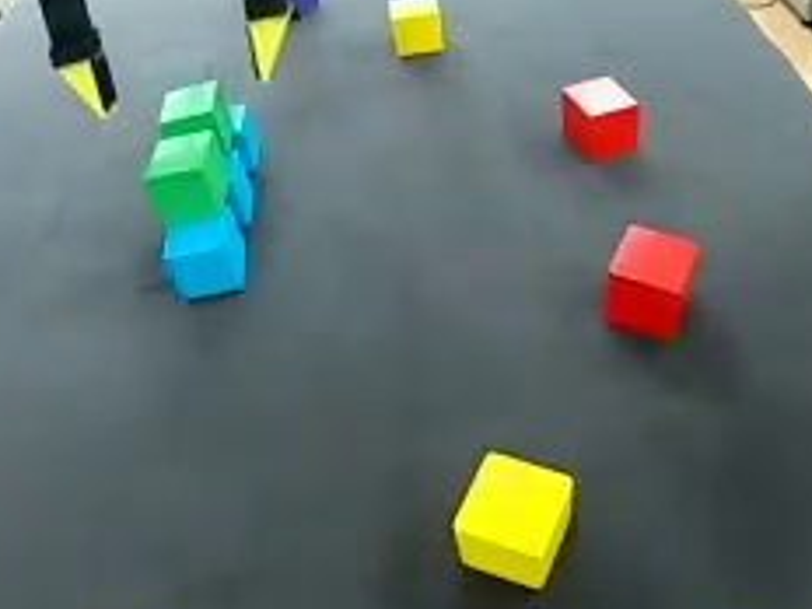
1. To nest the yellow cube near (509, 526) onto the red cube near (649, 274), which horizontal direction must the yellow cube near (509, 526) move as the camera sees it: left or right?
Right
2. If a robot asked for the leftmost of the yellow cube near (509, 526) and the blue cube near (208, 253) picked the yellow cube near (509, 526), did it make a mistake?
Yes
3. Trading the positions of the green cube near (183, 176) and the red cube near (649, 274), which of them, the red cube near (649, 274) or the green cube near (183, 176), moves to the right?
The green cube
